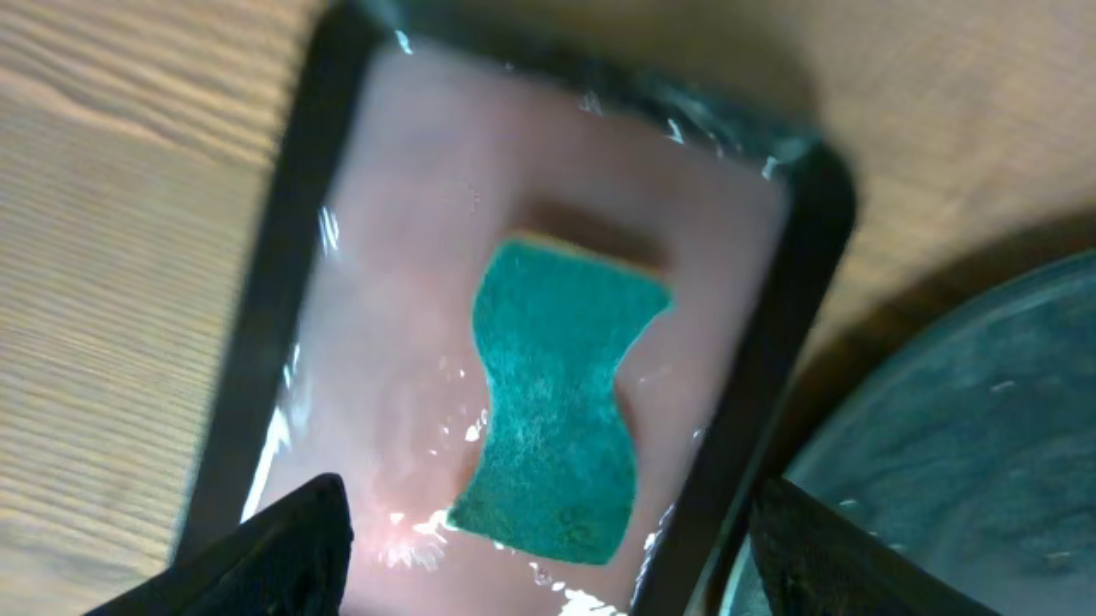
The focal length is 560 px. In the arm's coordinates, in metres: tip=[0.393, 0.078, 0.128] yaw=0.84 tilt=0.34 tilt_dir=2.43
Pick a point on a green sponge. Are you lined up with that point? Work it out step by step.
Green sponge: at (569, 305)
Going straight down, the gripper lands at: (551, 367)
Error right in the image ≈ 0.007 m
Error up in the image ≈ 0.022 m
Image right, in the arm's axes = (cos(yaw), sin(yaw)) = (cos(0.84), sin(0.84)) = (0.667, 0.745)
Image up, in the arm's axes = (-sin(yaw), cos(yaw)) = (-0.745, 0.667)
Move = error right × image right + error up × image up = 0.007 × (0.667, 0.745) + 0.022 × (-0.745, 0.667) = (-0.012, 0.020) m
Target = tip + move = (0.393, 0.078) + (-0.012, 0.020) = (0.381, 0.098) m
Distance to move = √((-0.012)² + 0.020²) = 0.023 m
Lined up (within 0.02 m)? 0.023 ≥ 0.02, so no
